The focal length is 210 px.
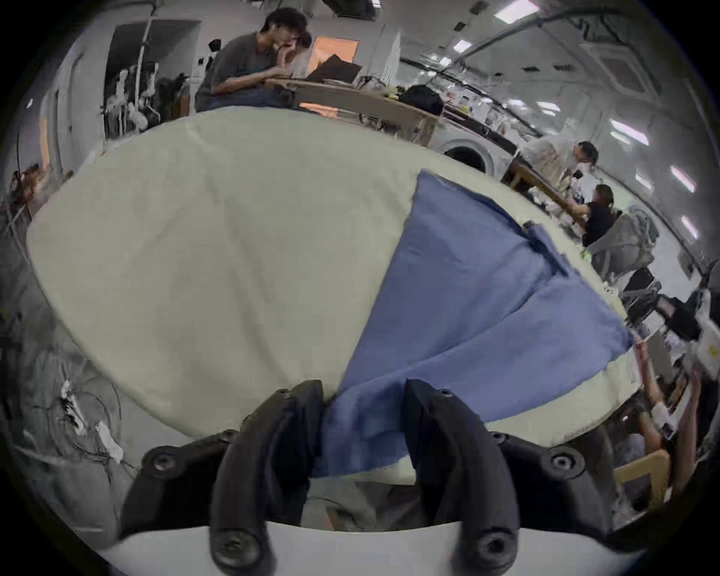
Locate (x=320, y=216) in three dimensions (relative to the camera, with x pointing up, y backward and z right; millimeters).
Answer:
(63, -180, -36)

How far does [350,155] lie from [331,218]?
203 millimetres

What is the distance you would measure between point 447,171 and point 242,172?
0.47 metres

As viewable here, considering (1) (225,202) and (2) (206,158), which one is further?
(2) (206,158)

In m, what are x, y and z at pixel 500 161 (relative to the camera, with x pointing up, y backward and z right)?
(0.848, -1.052, 0.929)

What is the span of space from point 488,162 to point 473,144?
177mm

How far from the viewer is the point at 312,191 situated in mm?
201

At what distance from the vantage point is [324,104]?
922mm

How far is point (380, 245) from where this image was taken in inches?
7.07

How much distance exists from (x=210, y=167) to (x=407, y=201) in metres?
0.25

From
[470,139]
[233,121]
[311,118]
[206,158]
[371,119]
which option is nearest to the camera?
[206,158]

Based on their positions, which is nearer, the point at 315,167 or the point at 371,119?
the point at 315,167

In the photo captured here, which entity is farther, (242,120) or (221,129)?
(242,120)

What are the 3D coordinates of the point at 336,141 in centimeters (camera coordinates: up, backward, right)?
(28.7, -35.2, -4.6)

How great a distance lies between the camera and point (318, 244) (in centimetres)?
16.0

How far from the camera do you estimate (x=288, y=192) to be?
0.19 meters

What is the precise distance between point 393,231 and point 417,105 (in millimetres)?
1229

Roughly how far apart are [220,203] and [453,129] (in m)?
1.39

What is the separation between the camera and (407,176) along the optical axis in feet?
1.02

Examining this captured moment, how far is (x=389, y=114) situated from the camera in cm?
92.3

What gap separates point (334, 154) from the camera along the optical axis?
0.955 ft

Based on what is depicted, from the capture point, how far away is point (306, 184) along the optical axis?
208mm

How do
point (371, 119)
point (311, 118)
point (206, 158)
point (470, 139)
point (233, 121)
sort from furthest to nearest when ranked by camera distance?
point (371, 119), point (470, 139), point (311, 118), point (233, 121), point (206, 158)
